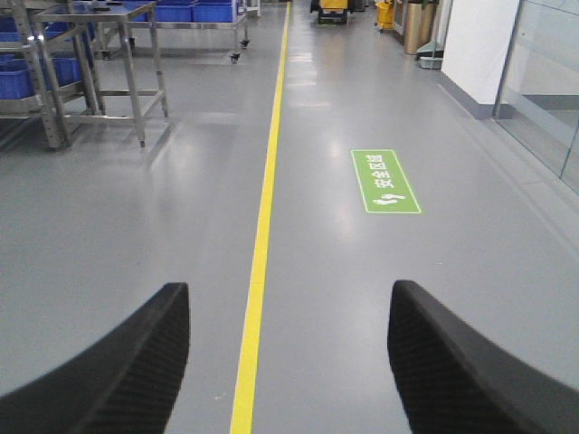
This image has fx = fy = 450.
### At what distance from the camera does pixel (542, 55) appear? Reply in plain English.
From the lens, pixel (542, 55) is about 274.0 cm away.

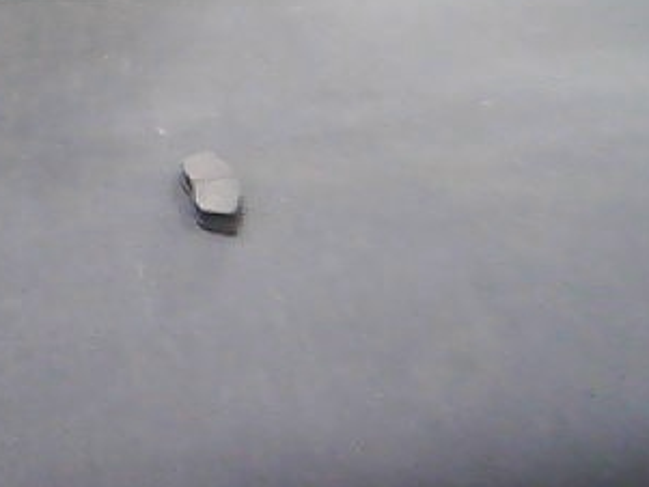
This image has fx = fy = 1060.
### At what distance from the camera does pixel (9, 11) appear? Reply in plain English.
From the lens, pixel (9, 11) is about 114.3 cm away.

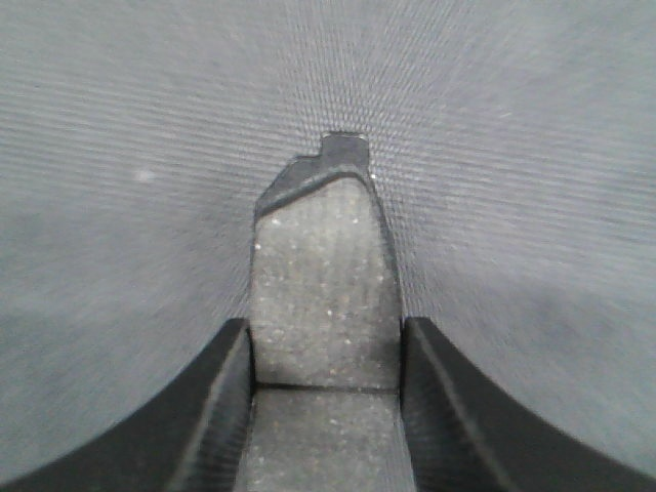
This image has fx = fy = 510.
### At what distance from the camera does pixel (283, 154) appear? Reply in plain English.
From the lens, pixel (283, 154) is about 16.0 cm away.

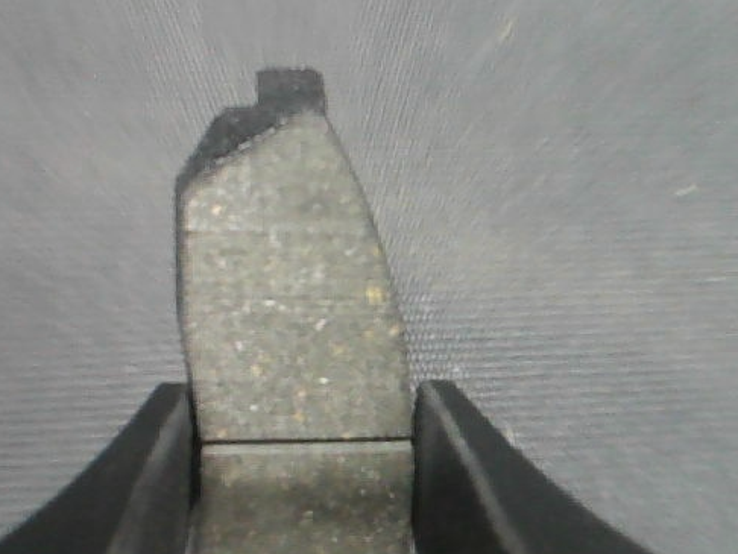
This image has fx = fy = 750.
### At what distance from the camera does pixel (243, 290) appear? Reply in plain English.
From the lens, pixel (243, 290) is about 11.6 cm away.

